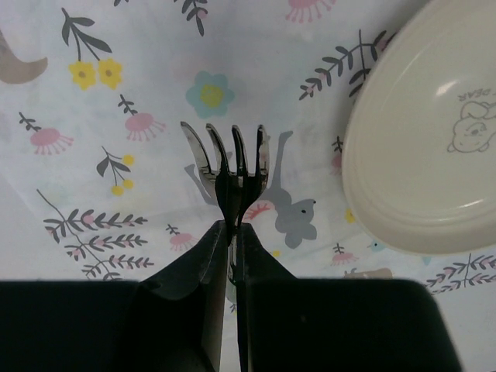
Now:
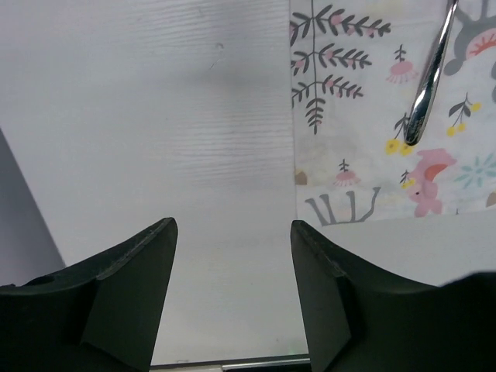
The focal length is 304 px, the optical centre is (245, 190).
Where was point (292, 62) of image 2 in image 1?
[68, 252]
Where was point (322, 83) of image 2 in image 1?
[108, 261]
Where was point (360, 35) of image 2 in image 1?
[120, 226]
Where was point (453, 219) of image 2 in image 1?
hidden
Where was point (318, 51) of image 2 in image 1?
[87, 242]
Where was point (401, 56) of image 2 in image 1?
[173, 230]
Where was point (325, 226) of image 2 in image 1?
hidden
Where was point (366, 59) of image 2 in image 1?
[140, 238]
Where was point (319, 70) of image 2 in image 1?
[98, 254]
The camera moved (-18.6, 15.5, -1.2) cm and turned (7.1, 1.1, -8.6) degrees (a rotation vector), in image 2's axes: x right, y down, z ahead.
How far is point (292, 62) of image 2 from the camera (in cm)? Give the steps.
Match in image 1: (68, 252)
Lens distortion: small
With the camera's turn undone = (68, 252) rotated by (-7.1, -1.1, 8.6) degrees = (44, 264)
Shift in x = 44 - 292 = -248 px
Pixels from centre = 44 - 245 = -201 px
Depth = (focal length × move right - pixels from centre × move ahead) / shift = (304 × (-18.6) - (-201) × (-1.2)) / (-248) = (-5654.4 - 241.2) / (-248) = -5895.6 / (-248) = 23.8 cm
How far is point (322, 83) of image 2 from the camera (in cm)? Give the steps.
Match in image 1: (108, 261)
Lens distortion: small
With the camera's turn undone = (108, 261) rotated by (-7.1, -1.1, 8.6) degrees = (84, 280)
Shift in x = 84 - 322 = -238 px
Pixels from centre = 84 - 245 = -161 px
Depth = (focal length × move right - pixels from centre × move ahead) / shift = (304 × (-18.6) - (-161) × (-1.2)) / (-238) = (-5654.4 - 193.2) / (-238) = -5847.6 / (-238) = 24.6 cm
